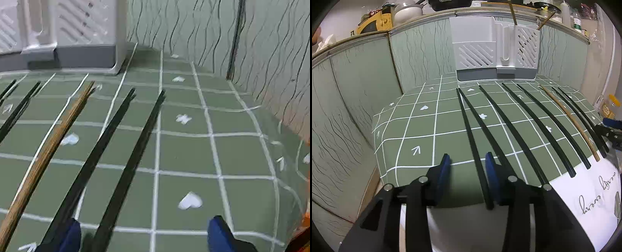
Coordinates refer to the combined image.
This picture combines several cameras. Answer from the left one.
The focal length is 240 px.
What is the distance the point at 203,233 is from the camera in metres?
0.128

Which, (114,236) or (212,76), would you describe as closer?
(114,236)

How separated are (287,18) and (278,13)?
0.086 feet

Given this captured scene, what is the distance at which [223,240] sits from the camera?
3.67 inches

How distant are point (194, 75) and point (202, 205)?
0.734ft

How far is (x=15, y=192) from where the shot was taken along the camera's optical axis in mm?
140

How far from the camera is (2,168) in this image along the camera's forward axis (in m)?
0.156

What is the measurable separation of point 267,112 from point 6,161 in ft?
0.863

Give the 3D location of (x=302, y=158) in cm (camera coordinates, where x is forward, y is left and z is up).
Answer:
(25.7, -18.9, -3.4)

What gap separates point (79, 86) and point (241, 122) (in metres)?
0.186

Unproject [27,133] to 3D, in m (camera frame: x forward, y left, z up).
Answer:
(0.193, 0.115, -0.003)

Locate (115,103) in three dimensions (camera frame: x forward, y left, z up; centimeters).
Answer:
(24.3, 4.0, 2.4)

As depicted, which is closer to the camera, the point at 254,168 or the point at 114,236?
the point at 114,236

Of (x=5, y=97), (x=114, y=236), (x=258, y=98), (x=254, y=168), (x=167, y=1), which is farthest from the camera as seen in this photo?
(x=258, y=98)

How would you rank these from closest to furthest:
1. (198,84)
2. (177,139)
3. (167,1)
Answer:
(177,139) < (198,84) < (167,1)

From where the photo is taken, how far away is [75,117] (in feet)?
0.714

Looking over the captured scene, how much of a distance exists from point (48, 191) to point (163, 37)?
1.787ft

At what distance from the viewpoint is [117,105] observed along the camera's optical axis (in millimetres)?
240

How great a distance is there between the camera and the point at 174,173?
0.551 feet

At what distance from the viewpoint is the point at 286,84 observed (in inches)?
21.55

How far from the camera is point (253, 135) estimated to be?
0.685 ft

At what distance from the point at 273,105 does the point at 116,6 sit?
0.504 metres
